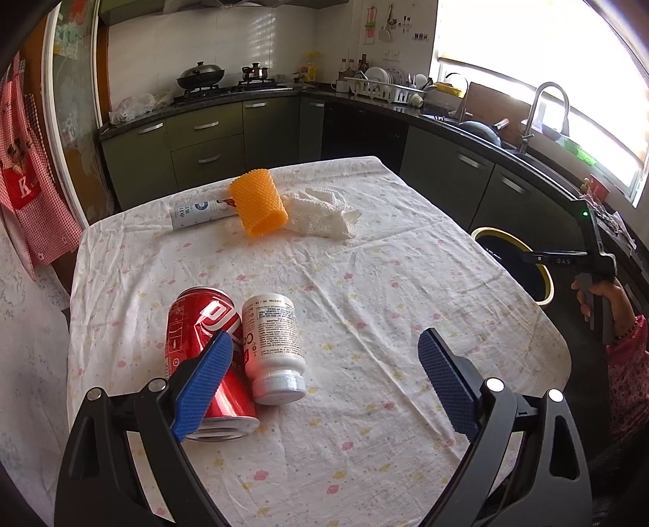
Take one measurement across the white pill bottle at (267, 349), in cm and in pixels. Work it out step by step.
True size ≈ 4.2 cm
Edges: (243, 355), (299, 343)
Size in pixels = √((299 - 243)² + (355 - 343)²) = 57 px
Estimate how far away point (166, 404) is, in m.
0.062
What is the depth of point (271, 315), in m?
0.184
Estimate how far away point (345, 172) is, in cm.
46.4
